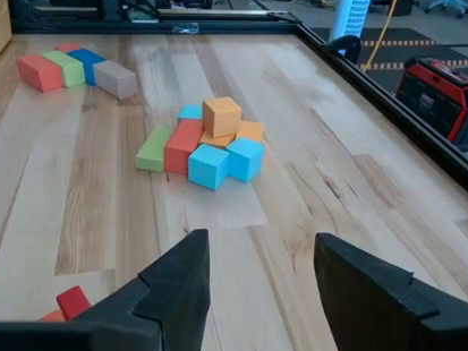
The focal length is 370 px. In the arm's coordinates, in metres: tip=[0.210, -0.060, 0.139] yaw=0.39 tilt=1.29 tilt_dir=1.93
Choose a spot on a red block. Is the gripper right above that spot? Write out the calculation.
Red block: pixel (183, 143)
Where the gripper would land: below the picture
Gap right in the picture ≈ -0.047 m
Gap up in the picture ≈ 0.238 m
Picture right, in the arm's axes = (cos(yaw), sin(yaw)) = (cos(0.39), sin(0.39)) = (0.925, 0.380)
Picture up, in the arm's axes = (-sin(yaw), cos(yaw)) = (-0.380, 0.925)
Move = gap right × picture right + gap up × picture up = -0.047 × (0.925, 0.380) + 0.238 × (-0.380, 0.925) = (-0.134, 0.202) m
Goal = tip + move = (0.210, -0.060) + (-0.134, 0.202) = (0.076, 0.142) m
Distance to move = √((-0.134)² + 0.202²) = 0.242 m
Lined up (within 0.02 m)? 0.242 ≥ 0.02, so no
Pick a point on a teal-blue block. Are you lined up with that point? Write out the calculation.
Teal-blue block: pixel (207, 159)
Where the gripper would land: below the picture
Gap right in the picture ≈ -0.022 m
Gap up in the picture ≈ 0.215 m
Picture right, in the arm's axes = (cos(yaw), sin(yaw)) = (cos(0.39), sin(0.39)) = (0.925, 0.380)
Picture up, in the arm's axes = (-sin(yaw), cos(yaw)) = (-0.380, 0.925)
Move = gap right × picture right + gap up × picture up = -0.022 × (0.925, 0.380) + 0.215 × (-0.380, 0.925) = (-0.102, 0.191) m
Goal = tip + move = (0.210, -0.060) + (-0.102, 0.191) = (0.108, 0.131) m
Distance to move = √((-0.102)² + 0.191²) = 0.217 m
Lined up (within 0.02 m)? 0.217 ≥ 0.02, so no
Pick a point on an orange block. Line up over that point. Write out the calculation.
Orange block: pixel (220, 108)
Where the gripper would land: below the picture
Gap right in the picture ≈ -0.014 m
Gap up in the picture ≈ 0.261 m
Picture right, in the arm's axes = (cos(yaw), sin(yaw)) = (cos(0.39), sin(0.39)) = (0.925, 0.380)
Picture up, in the arm's axes = (-sin(yaw), cos(yaw)) = (-0.380, 0.925)
Move = gap right × picture right + gap up × picture up = -0.014 × (0.925, 0.380) + 0.261 × (-0.380, 0.925) = (-0.112, 0.236) m
Goal = tip + move = (0.210, -0.060) + (-0.112, 0.236) = (0.098, 0.176) m
Distance to move = √((-0.112)² + 0.236²) = 0.261 m
Lined up before the move (within 0.02 m)? 0.261 ≥ 0.02, so no
